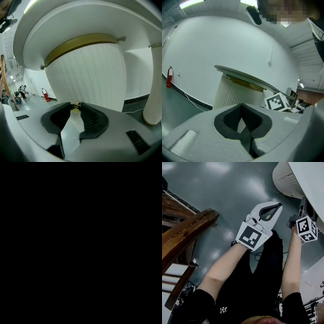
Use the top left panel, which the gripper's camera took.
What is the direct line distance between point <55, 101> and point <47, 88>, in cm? 43 centimeters
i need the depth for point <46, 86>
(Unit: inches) 47 inches
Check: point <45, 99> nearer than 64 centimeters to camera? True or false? false
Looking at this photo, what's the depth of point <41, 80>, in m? 1.21 meters
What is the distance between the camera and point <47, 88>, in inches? 47 inches
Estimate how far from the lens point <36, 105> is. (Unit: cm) 117 centimeters
